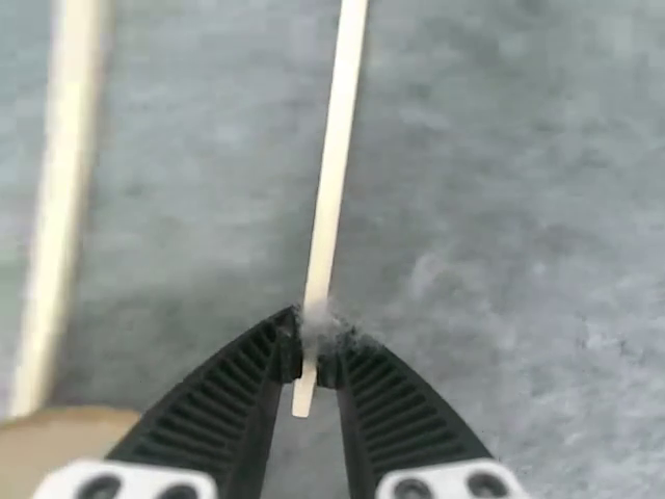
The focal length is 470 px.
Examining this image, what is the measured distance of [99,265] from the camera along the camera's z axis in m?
0.117

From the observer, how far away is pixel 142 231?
0.116 metres

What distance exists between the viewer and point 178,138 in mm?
112

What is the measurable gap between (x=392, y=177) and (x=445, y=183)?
0.014 m

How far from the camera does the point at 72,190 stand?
4.44 inches

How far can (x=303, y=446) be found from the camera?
13.1 centimetres

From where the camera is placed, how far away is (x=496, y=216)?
121mm

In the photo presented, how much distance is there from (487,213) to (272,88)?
6.2 centimetres

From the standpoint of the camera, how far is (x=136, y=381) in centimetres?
12.4

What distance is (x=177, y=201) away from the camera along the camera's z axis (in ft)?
0.377

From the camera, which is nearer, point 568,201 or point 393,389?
point 393,389

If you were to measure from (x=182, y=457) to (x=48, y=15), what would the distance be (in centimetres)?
9.9

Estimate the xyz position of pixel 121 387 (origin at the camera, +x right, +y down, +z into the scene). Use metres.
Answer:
(-0.058, 0.036, 0.124)

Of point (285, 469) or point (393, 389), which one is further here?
point (285, 469)

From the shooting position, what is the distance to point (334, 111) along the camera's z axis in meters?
0.113

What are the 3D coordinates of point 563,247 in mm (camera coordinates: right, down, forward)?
(58, -1, 124)

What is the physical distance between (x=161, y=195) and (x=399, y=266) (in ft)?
0.203

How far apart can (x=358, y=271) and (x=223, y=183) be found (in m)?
0.041

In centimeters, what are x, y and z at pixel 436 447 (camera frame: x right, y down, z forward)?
(1.7, 3.6, 8.5)

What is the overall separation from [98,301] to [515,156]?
112mm

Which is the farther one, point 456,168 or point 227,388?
point 456,168
